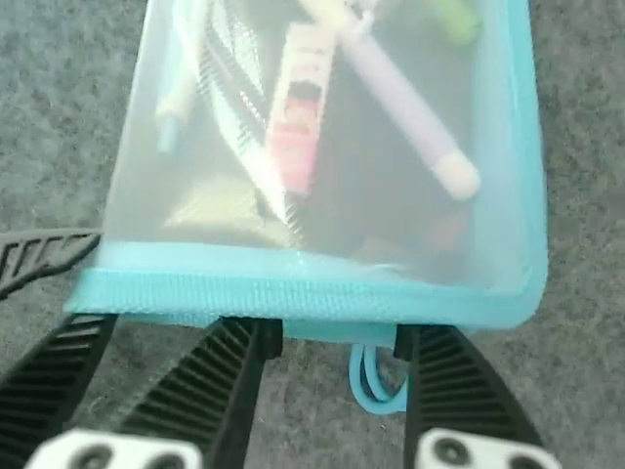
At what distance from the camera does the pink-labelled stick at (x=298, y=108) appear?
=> 16.2 cm
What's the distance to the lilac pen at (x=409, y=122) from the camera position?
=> 16.3 cm
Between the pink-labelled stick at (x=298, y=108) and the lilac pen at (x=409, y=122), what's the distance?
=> 4.1 cm
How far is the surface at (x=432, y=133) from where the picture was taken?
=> 16.2 cm
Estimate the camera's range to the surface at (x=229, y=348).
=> 10.3 cm
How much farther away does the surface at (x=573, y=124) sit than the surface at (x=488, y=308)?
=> 9.3 cm
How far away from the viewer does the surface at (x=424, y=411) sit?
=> 8.7 cm
